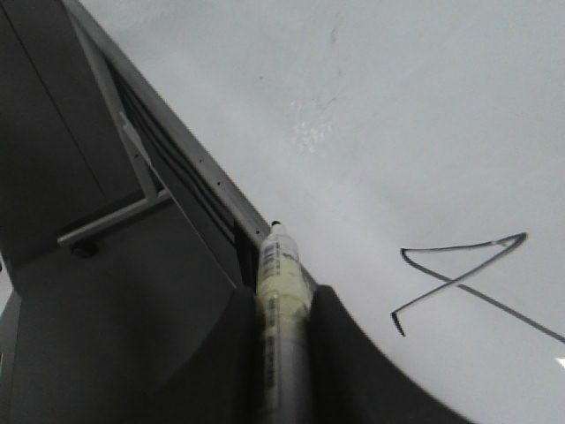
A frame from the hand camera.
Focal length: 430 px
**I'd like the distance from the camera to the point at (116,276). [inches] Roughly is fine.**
53in or so.

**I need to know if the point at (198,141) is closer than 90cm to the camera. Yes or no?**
Yes

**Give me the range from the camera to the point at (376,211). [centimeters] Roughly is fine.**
I'd estimate 30cm.

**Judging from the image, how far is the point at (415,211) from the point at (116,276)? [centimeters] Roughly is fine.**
Best guess: 124cm.

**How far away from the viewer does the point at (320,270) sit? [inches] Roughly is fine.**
About 12in.

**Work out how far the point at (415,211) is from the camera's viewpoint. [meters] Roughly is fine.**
The camera is 0.28m from the point at (415,211).

